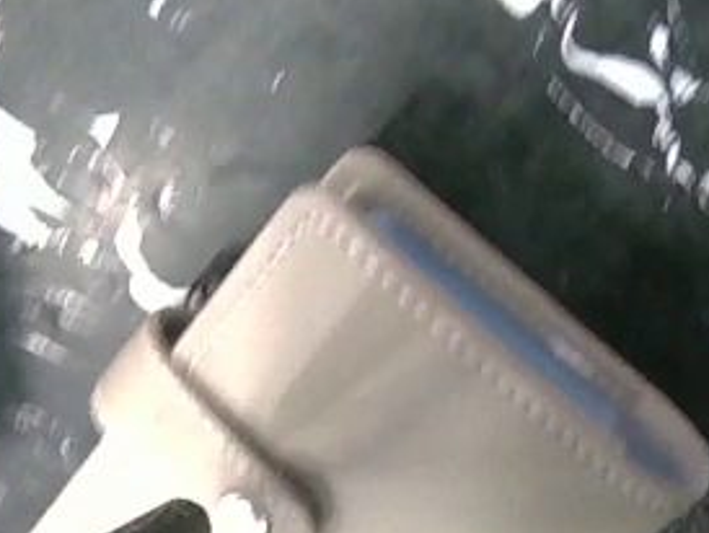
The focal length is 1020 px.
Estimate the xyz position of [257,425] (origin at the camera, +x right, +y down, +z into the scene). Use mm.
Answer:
(-14, 24, 153)

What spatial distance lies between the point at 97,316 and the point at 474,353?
0.076m

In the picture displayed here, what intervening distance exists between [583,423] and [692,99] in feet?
0.150

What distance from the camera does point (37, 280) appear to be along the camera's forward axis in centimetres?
18.4

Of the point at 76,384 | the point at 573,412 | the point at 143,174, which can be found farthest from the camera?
the point at 76,384

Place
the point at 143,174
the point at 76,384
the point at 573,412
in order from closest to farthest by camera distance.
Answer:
the point at 573,412 → the point at 143,174 → the point at 76,384

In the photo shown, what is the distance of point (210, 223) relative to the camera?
16.7cm

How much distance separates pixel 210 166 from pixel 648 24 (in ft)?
0.225

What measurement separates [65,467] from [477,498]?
0.094 m

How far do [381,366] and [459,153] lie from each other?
0.033 meters

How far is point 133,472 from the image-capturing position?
16.6 centimetres

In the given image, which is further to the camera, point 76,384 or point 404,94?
point 76,384

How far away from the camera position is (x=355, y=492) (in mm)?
152

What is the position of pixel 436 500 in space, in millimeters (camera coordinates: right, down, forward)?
(12, 35, 148)

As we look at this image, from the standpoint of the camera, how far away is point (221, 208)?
0.165m

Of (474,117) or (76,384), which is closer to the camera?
(474,117)

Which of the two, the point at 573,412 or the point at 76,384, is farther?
the point at 76,384

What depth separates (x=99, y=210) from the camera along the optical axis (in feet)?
0.567

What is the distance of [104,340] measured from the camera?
7.30 inches

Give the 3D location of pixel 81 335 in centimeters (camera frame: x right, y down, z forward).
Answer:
(-4.7, 1.2, 18.7)

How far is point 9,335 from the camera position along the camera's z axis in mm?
192

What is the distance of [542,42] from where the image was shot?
13.8 centimetres
